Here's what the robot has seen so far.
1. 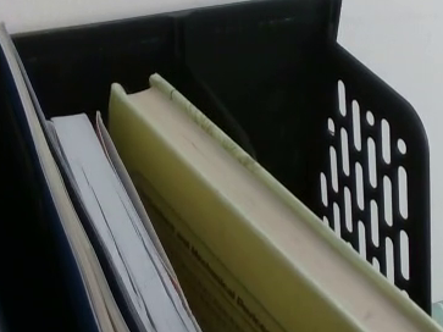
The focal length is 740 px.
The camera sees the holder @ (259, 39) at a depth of 38.5 centimetres.
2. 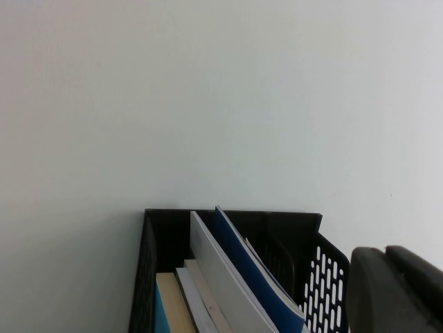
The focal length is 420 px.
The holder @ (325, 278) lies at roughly 58.0 centimetres from the camera.
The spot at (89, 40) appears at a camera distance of 46.3 centimetres.
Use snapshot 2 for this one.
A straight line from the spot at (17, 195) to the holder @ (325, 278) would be 40.3 centimetres long.
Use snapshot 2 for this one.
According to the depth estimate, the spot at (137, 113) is 49.7 centimetres from the camera.
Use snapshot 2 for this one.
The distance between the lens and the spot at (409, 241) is 69.1 centimetres.
